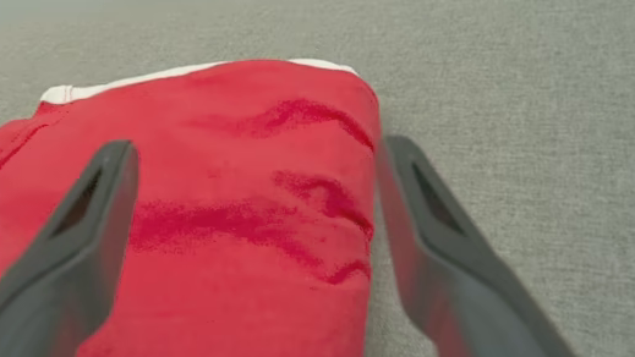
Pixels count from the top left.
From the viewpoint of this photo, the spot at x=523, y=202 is 22.9 cm away.
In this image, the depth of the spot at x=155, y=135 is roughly 22.9 cm.
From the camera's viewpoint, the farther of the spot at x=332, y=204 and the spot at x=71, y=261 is the spot at x=332, y=204.
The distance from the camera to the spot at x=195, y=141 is 22.3 cm.
